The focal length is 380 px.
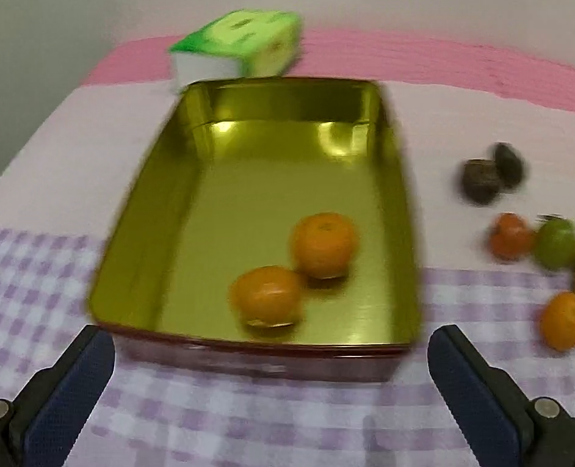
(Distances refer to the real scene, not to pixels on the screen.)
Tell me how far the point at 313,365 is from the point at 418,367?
6.9 centimetres

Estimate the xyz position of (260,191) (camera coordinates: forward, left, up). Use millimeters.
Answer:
(290, 21, 32)

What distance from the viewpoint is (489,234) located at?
0.252 metres

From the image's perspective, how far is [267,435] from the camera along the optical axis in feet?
0.595

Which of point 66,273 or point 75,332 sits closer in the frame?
point 75,332

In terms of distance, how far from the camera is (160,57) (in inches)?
18.50

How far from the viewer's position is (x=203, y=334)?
220 mm

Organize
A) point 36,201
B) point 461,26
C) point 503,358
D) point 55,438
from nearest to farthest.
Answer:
point 55,438 → point 503,358 → point 36,201 → point 461,26

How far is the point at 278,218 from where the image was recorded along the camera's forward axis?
0.274 metres

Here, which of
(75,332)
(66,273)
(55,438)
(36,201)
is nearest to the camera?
(55,438)

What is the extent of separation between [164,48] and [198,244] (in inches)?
15.02

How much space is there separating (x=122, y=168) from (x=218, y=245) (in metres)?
0.136

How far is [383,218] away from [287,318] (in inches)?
4.37

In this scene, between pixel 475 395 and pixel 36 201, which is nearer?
pixel 475 395

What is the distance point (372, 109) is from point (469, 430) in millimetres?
286

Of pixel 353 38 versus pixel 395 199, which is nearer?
pixel 395 199

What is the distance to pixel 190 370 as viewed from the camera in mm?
205

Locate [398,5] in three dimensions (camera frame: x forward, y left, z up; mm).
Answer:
(442, -160, 317)

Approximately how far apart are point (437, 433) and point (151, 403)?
0.162 metres

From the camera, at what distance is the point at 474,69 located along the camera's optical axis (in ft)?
1.352

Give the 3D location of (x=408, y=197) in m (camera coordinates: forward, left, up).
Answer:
(0.216, -0.072, 0.021)

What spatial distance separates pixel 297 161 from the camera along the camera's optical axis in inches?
12.22

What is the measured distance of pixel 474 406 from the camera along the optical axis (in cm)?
7.7
